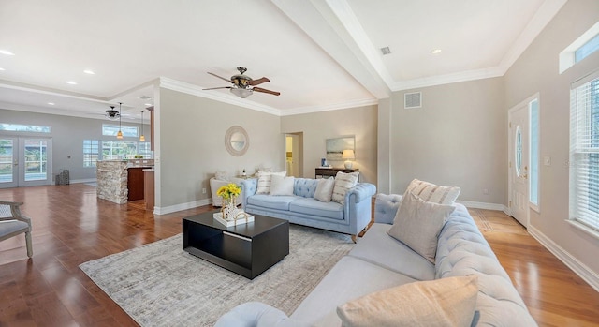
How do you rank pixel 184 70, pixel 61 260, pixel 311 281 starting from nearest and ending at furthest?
pixel 311 281 → pixel 61 260 → pixel 184 70

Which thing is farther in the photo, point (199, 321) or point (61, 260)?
point (61, 260)

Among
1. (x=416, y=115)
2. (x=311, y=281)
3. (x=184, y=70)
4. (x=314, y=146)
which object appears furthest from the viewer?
(x=314, y=146)

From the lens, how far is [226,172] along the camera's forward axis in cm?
585

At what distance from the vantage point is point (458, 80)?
15.7ft

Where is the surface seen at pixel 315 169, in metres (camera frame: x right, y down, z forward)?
(0.49, 0.17, 6.83)

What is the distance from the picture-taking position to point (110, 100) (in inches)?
244

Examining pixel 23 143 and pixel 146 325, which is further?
pixel 23 143

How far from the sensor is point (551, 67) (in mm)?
2762

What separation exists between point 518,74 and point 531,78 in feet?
1.73

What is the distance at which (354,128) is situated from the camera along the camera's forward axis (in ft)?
21.3

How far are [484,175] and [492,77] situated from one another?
6.43 ft

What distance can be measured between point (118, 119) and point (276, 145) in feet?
24.6

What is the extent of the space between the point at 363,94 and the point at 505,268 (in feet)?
14.8

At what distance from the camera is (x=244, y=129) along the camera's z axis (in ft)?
21.5

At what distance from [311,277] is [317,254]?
0.52 m

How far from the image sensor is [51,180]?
28.7ft

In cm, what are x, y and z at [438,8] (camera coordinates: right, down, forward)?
(161, -178, 264)

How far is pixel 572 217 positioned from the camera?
2.44 m

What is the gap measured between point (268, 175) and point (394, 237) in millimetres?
2759

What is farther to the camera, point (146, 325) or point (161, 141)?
point (161, 141)

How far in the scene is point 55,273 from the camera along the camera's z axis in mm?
2332

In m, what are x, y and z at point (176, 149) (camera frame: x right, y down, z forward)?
(-2.66, -0.30, 4.95)
